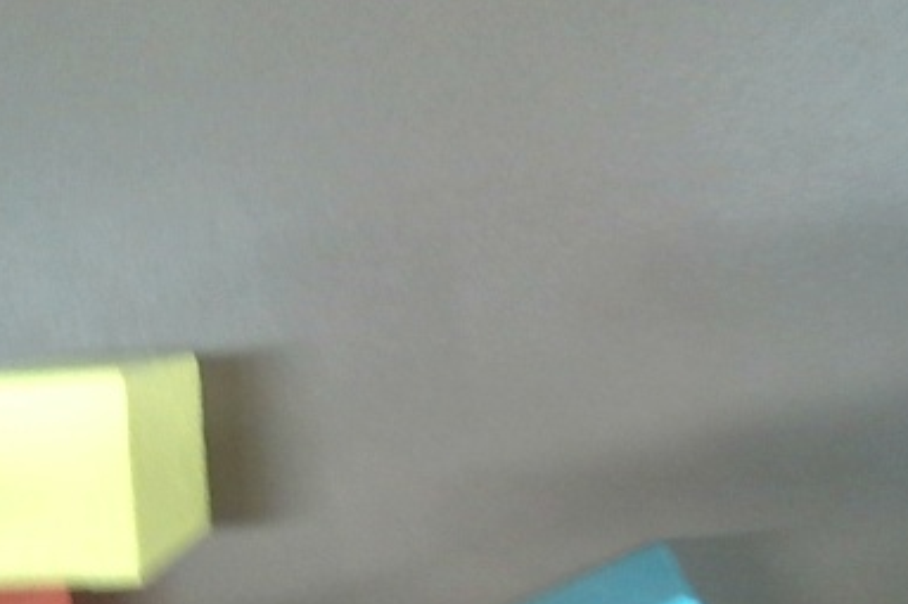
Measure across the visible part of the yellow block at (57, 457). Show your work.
Real size ≈ 6.2 cm
Edges: (52, 369), (66, 586)
Size in pixels = sqrt((66 - 52)^2 + (586 - 369)^2) = 217 px
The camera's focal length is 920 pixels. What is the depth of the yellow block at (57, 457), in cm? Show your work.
Depth = focal length * real size / size in pixels = 920 * 6.2 / 217 = 26.3 cm
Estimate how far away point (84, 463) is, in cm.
25.5
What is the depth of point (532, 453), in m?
0.310
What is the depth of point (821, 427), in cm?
30.7
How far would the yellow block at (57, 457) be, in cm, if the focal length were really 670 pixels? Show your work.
Depth = focal length * real size / size in pixels = 670 * 6.2 / 217 = 19.1 cm
